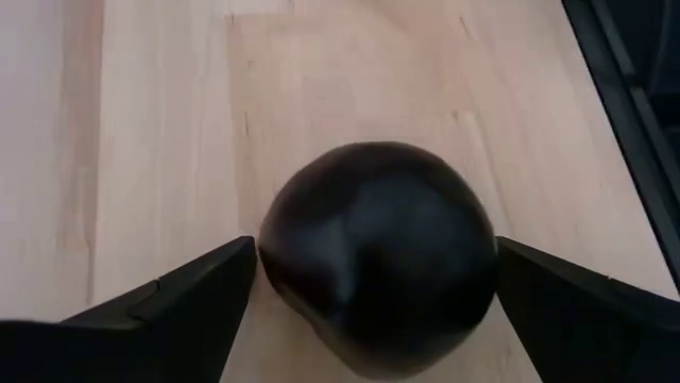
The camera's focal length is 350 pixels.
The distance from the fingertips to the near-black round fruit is 0.032 metres.
